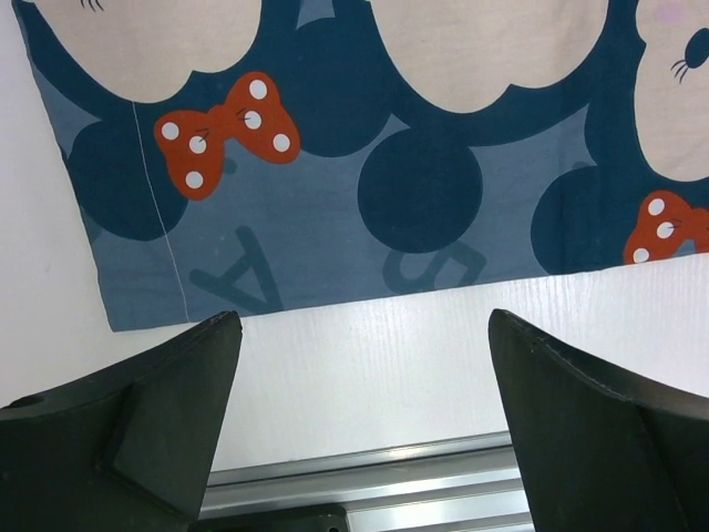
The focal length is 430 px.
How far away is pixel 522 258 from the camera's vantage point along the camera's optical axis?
26.2 centimetres

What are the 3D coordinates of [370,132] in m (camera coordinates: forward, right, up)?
(0.244, 0.006, 0.076)

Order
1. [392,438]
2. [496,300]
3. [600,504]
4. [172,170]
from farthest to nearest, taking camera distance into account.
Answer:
[392,438] → [496,300] → [172,170] → [600,504]

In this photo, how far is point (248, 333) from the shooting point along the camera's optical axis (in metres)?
0.276

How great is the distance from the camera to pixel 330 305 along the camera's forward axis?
0.271 m

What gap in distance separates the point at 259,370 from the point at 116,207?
13.3 cm

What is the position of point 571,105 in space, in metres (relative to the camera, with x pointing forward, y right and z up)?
(0.240, 0.118, 0.090)

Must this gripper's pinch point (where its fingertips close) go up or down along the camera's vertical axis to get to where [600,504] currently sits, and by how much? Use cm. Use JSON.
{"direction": "down", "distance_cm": 2.5}

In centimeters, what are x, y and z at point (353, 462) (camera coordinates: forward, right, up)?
(30.2, -0.4, -13.8)

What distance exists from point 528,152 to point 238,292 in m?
0.191

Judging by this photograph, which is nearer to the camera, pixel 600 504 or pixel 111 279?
pixel 600 504

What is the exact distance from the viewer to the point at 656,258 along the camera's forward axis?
26.2 cm

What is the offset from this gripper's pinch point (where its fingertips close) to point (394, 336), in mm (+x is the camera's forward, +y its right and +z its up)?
(128, 21, -25)

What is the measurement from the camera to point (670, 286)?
268 millimetres

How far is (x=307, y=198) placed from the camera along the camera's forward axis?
25.3 cm

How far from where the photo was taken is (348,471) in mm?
305

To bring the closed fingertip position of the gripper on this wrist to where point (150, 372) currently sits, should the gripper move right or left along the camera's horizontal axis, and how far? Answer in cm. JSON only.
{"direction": "left", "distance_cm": 4.5}

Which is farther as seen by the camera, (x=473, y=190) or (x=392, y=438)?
(x=392, y=438)

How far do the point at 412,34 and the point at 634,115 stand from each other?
0.133 meters

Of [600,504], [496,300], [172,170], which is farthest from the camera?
[496,300]

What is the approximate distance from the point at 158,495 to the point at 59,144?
0.233m

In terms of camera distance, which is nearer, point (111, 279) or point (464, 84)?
point (464, 84)

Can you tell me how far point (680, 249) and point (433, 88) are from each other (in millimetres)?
180

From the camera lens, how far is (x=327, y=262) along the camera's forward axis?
263mm

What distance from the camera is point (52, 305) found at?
271 mm

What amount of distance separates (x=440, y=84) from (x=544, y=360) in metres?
0.181

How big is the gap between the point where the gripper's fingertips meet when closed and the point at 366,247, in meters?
0.115
